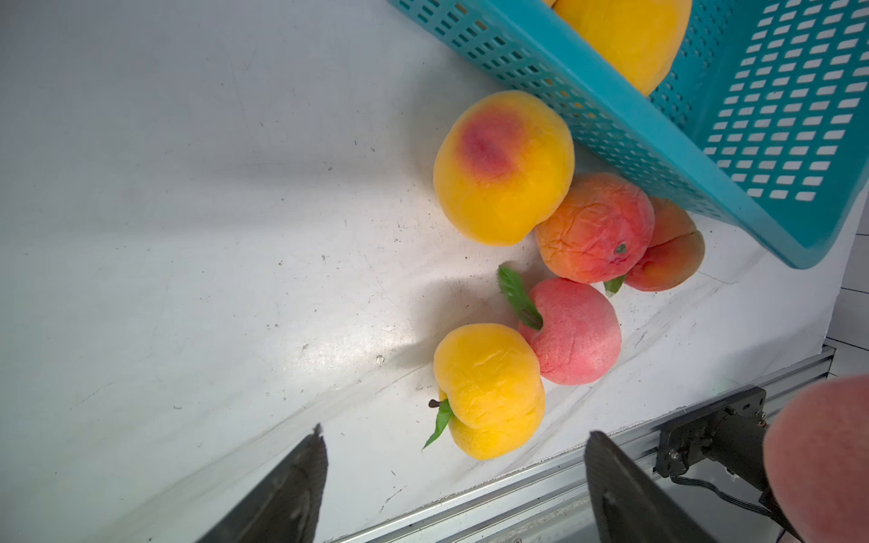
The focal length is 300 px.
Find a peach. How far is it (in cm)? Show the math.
Pixel: (505, 155)
Opposite edges: (456, 121), (550, 215)
Span in pixels = sqrt((550 - 456)^2 + (215 - 121)^2) = 133 px
Real span ≈ 6.8 cm
Distance = focal length * real span / span in pixels = 300 * 6.8 / 133 = 15.3 cm
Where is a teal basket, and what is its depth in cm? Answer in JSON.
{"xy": [747, 138], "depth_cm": 24.3}
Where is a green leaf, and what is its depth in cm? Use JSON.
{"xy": [508, 278], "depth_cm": 23.4}
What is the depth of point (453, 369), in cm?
18.2
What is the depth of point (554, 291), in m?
0.211
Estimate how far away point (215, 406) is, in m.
0.187
